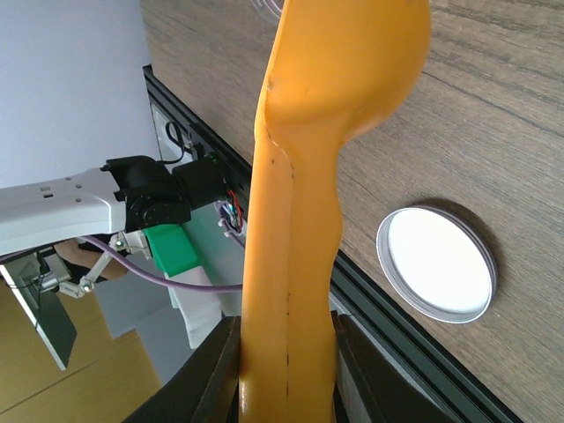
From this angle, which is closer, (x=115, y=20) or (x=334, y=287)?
(x=334, y=287)

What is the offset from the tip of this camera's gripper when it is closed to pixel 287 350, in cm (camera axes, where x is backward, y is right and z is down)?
(1.8, 0.0, -0.3)

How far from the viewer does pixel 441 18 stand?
6.88 inches

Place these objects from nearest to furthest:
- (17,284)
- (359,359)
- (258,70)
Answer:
(359,359) < (258,70) < (17,284)

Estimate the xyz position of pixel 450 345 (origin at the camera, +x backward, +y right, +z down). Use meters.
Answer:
(-0.256, 0.128, 0.101)

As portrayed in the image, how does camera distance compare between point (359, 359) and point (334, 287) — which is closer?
point (359, 359)

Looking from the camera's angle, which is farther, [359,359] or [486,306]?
[486,306]

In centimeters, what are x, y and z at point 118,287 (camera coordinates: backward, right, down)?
(-336.3, -159.2, 75.1)

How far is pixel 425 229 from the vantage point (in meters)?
0.231

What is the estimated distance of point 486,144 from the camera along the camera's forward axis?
18.0 cm

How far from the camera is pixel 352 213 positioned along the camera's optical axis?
29.4 cm

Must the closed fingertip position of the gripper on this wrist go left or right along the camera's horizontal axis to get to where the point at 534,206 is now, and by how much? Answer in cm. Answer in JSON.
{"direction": "right", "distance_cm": 12.7}

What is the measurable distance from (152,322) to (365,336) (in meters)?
3.608

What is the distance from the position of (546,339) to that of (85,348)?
3.630 metres

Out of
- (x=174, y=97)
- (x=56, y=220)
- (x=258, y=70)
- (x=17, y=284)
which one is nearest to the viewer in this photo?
(x=258, y=70)

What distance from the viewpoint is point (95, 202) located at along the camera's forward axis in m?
0.366

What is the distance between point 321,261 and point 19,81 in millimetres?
650

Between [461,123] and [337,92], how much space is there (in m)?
0.134

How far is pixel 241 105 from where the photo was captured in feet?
1.249

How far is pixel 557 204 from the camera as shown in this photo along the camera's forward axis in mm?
163

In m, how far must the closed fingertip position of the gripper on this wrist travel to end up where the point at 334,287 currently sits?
0.278

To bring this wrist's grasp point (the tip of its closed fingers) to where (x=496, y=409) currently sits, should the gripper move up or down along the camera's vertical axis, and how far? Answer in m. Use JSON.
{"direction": "down", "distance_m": 0.106}

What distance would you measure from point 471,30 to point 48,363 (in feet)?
12.274

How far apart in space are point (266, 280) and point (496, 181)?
160mm

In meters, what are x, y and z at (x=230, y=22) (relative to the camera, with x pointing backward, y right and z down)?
(-0.335, -0.049, -0.185)

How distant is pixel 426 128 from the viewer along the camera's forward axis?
0.205 meters

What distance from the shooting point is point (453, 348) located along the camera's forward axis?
0.840ft
